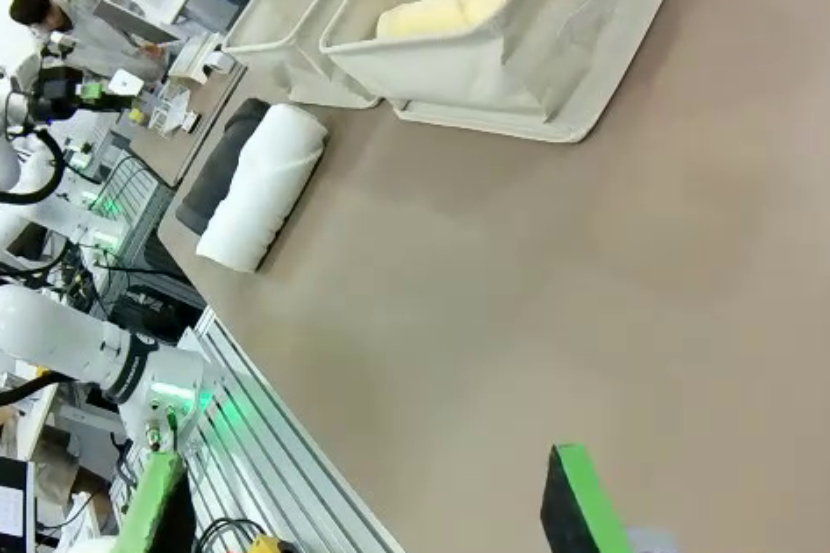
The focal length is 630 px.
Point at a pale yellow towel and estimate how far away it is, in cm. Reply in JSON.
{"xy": [450, 13], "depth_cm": 54.0}
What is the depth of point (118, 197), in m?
2.59
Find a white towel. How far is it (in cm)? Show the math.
Pixel: (281, 153)
Endpoints: (222, 263), (302, 111)
Span in pixels = √((302 - 222)² + (263 - 111)²) = 172 px
Real span ≈ 20.7 cm
Depth = focal length × real span / span in pixels = 630 × 20.7 / 172 = 75.8 cm
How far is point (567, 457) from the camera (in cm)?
12.4
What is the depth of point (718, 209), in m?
0.35
